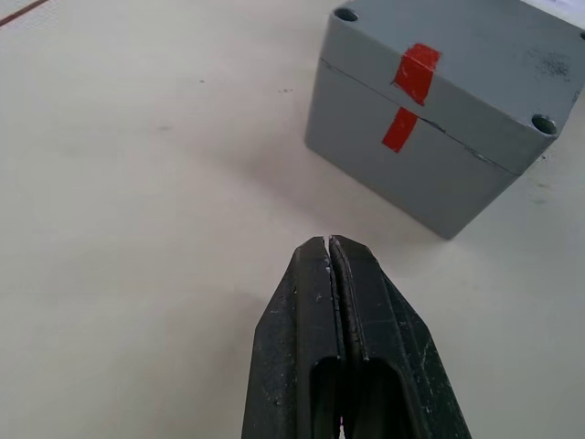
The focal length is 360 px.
Question: what depth is the lid @ [462, 68] at
Answer: 11.1 centimeters

Question: Work out whether the point at [419, 83] or the point at [526, 24] is the more distant one.
Answer: the point at [526, 24]

Question: Between the point at [340, 108] and the point at [364, 43], which is at greater depth?
Answer: the point at [340, 108]

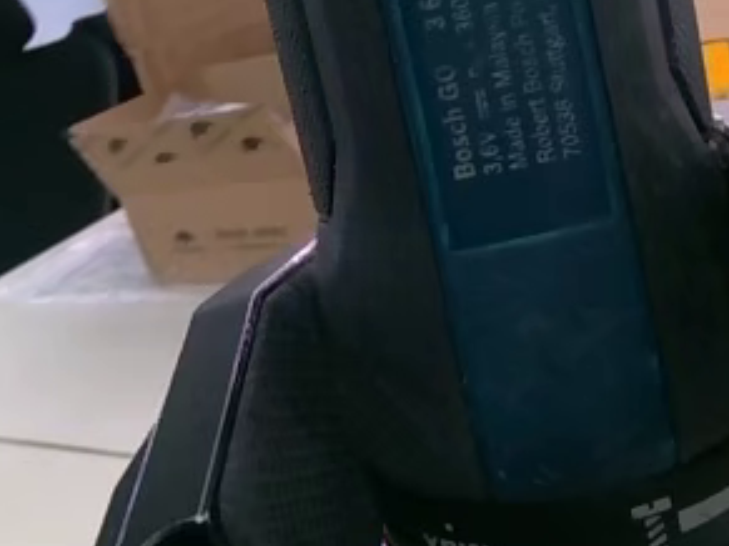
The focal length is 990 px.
Question: what depth is the electric screwdriver @ [479, 83] at
Answer: 6.8 centimeters

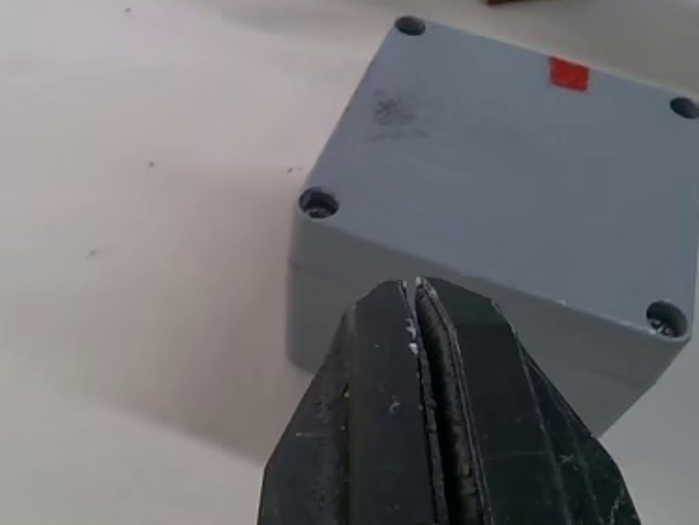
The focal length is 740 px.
Question: what depth is the square grey plastic lid @ [529, 162] at
Answer: 14.8 centimeters

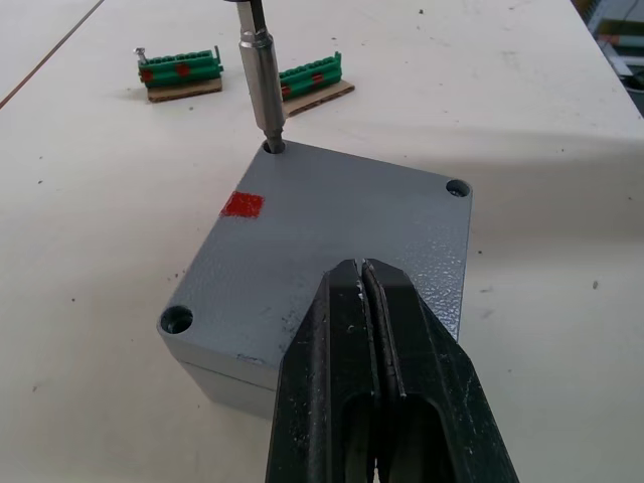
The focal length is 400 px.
Question: what depth is the grey lid @ [333, 220] at
Answer: 11.8 centimeters

